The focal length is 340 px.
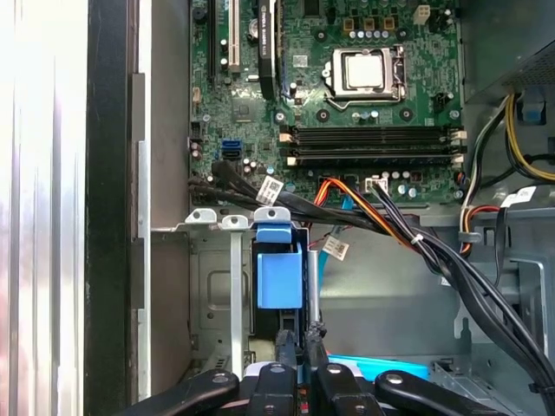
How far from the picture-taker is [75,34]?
33.2 cm

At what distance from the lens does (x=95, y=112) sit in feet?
0.490

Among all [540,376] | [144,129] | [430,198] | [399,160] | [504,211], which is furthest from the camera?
[430,198]

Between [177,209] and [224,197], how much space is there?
0.119 feet

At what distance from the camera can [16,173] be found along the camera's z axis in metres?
0.327

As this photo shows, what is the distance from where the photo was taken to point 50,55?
0.332 meters

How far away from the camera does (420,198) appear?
0.304m

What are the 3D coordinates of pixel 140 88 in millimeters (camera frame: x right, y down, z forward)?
(-63, -56, 156)

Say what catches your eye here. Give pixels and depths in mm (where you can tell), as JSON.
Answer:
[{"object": "metal drive cage", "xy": [212, 287], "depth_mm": 313}, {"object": "blue plastic latch", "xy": [279, 269], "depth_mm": 164}, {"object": "green motherboard", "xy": [347, 104], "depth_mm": 304}, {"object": "light-blue strip", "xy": [373, 367]}]

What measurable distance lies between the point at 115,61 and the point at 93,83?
1.4cm

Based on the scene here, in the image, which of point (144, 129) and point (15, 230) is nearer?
point (144, 129)

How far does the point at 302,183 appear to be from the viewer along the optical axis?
0.304m

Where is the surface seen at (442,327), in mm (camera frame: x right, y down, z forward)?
(153, 107, 315)

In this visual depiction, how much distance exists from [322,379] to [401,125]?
0.255 metres

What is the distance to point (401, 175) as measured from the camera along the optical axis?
0.301 meters

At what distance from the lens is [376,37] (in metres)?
0.306

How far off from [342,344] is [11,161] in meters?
0.359
